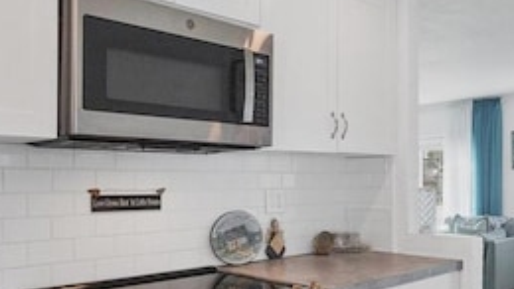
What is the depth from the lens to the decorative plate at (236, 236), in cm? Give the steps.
Edge pixels: (207, 237), (264, 236)
Physical size across the line of sight ≈ 25.1 cm
Size in the image = √((264 - 207)² + (237 - 236)²) = 57 px
Focal length ≈ 560 px
Depth = focal length × physical size / size in the image = 560 × 25.1 / 57 = 246.6 cm
